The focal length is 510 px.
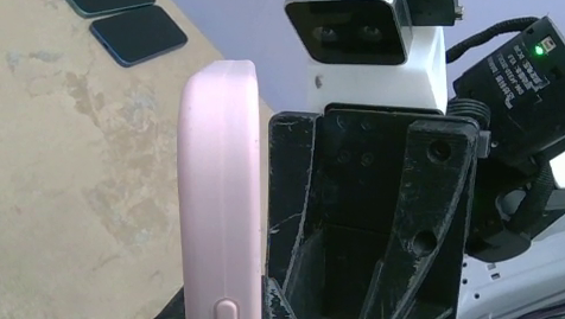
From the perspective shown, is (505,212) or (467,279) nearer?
(505,212)

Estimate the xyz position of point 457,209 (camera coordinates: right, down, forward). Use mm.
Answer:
(65, 19, 192)

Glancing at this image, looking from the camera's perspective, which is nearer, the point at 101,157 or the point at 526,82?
the point at 526,82

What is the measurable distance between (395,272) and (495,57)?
137mm

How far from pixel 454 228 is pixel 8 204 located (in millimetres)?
391

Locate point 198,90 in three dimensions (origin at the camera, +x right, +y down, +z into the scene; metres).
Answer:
(-0.013, -0.011, 0.080)

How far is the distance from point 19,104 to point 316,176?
407mm

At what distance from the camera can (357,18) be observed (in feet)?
0.61

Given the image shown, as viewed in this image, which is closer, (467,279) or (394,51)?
(394,51)

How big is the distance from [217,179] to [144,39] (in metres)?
0.65

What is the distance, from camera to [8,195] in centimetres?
44.2

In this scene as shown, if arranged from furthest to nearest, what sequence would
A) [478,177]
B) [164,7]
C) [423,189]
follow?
[164,7], [478,177], [423,189]

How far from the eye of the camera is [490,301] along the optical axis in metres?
0.51

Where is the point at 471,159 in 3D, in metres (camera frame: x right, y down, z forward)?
(0.067, 0.000, 0.185)

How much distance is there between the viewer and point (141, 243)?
50.9 centimetres

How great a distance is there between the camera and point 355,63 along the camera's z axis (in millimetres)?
208

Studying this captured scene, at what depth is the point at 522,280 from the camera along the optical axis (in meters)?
0.49

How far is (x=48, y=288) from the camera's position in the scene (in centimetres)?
41.8

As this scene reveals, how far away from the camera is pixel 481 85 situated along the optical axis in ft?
0.84

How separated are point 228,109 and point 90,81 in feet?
1.83

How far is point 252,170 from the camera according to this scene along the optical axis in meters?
0.08

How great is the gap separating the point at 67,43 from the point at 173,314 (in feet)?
1.85

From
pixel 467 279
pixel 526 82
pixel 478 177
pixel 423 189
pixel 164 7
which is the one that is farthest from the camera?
pixel 164 7
